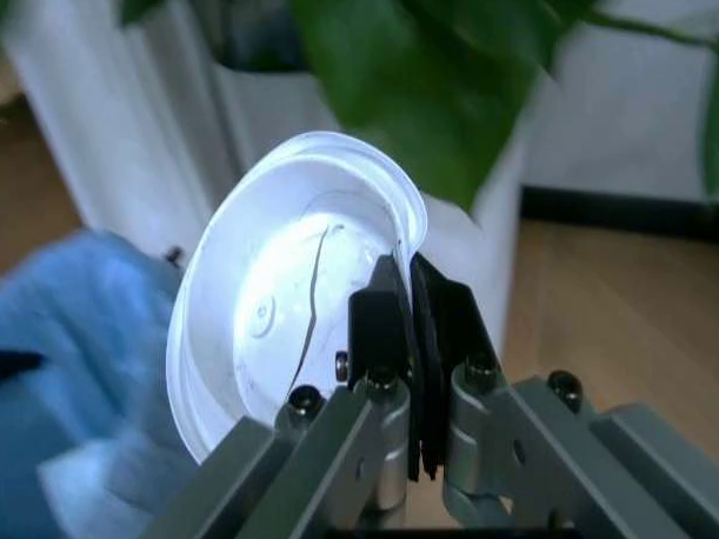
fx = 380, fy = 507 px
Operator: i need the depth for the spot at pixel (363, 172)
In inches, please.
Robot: About 6.1 inches.
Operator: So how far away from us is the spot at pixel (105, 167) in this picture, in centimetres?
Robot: About 62.2 centimetres.
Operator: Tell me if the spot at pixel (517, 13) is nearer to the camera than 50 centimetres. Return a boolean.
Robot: True
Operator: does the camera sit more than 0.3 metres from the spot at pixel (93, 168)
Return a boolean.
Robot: True
